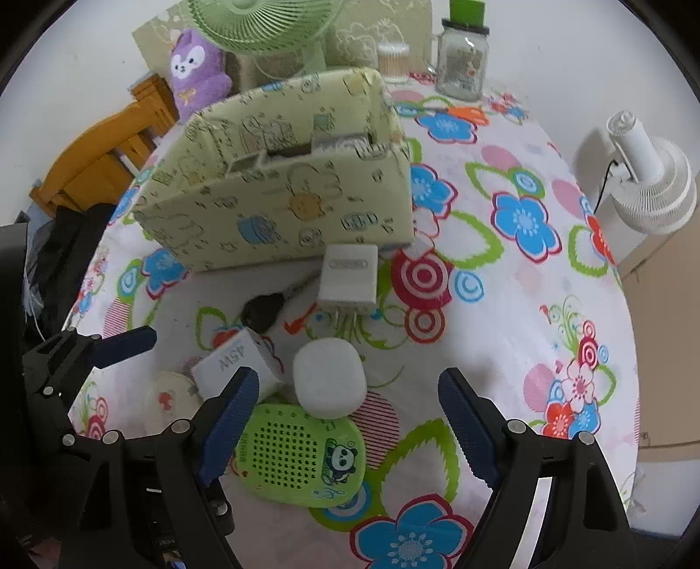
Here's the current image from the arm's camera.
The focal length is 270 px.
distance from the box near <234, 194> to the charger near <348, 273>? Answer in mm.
About 93mm.
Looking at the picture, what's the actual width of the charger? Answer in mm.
About 39mm.
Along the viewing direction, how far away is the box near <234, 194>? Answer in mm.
About 143mm.
